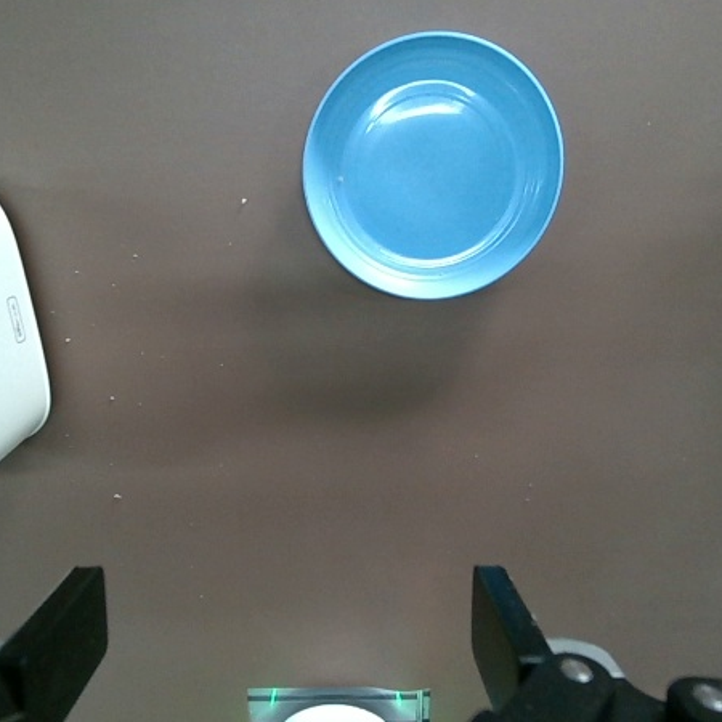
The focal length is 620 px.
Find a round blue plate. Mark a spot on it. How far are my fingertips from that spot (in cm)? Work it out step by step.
Where the fingertips would meet: pixel (292, 579), depth ≈ 16.4 cm
Round blue plate: pixel (434, 148), depth ≈ 48.5 cm
Ahead = object depth - fingertip depth = 48.5 - 16.4 = 32.1 cm
Right of the fingertips ≈ 9.1 cm
Down from the fingertips ≈ -21.5 cm
Total distance = √(ahead² + right² + down²) = √(32.1² + 9.1² + (-21.5)²) = 39.7 cm
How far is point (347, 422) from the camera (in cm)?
56.5
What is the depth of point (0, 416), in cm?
46.6
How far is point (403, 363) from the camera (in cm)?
54.7
